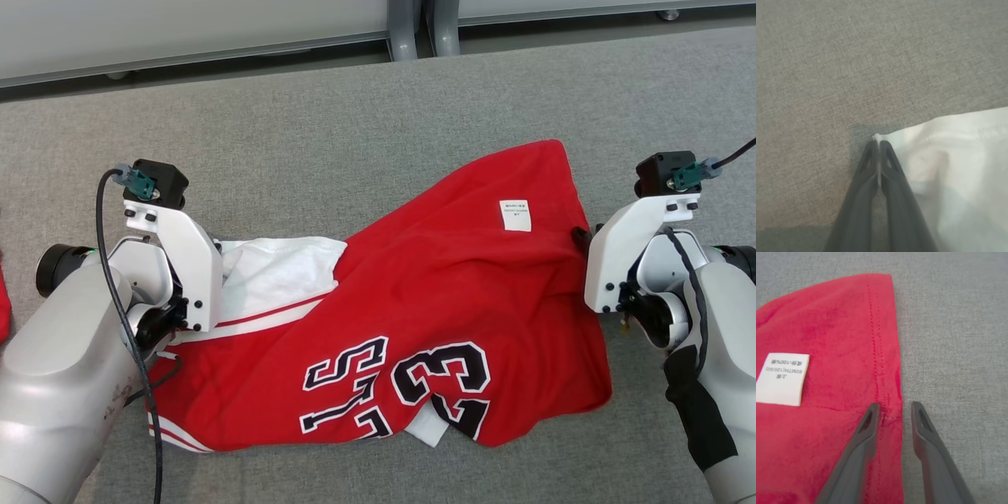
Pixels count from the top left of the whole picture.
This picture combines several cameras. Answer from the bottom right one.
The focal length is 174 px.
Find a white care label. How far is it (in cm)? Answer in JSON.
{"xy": [781, 379], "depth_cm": 10.2}
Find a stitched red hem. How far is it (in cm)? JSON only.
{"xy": [889, 367], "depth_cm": 10.5}
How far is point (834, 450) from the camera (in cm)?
9.2
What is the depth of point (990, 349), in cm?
11.6
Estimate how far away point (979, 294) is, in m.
0.13
